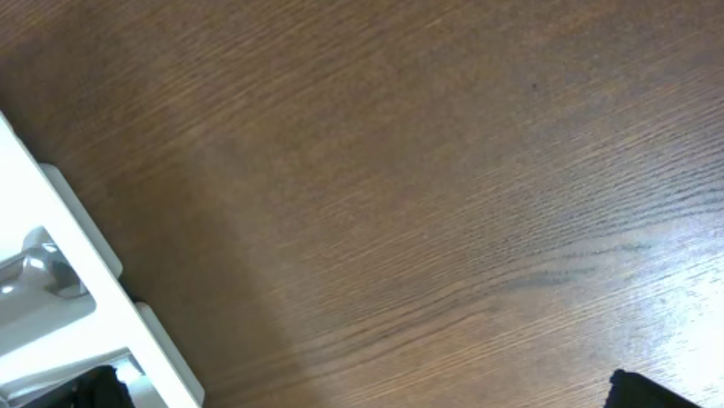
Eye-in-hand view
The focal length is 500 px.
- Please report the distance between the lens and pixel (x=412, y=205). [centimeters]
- 30.1 cm from the camera.
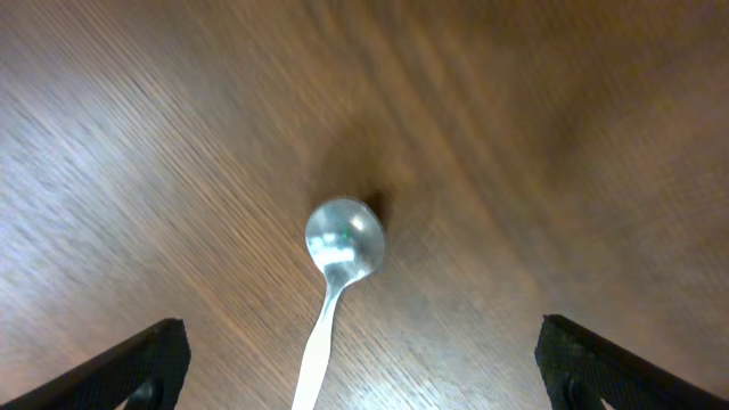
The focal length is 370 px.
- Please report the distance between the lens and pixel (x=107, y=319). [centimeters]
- 16.1 cm from the camera.
